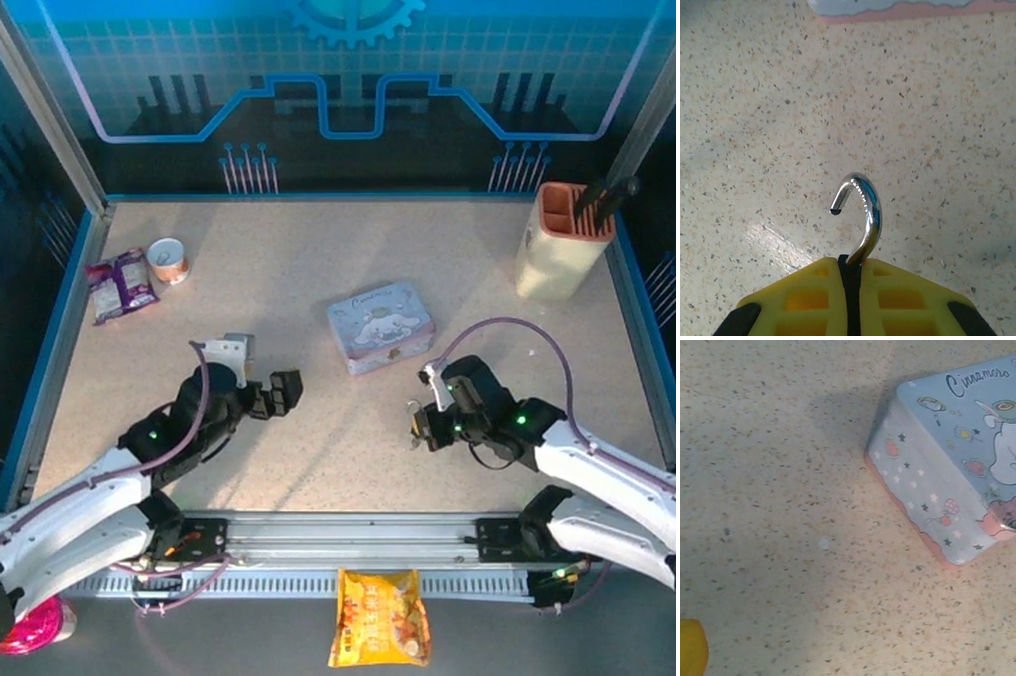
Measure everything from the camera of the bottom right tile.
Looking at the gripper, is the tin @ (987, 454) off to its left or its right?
Right!
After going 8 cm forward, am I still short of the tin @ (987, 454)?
yes
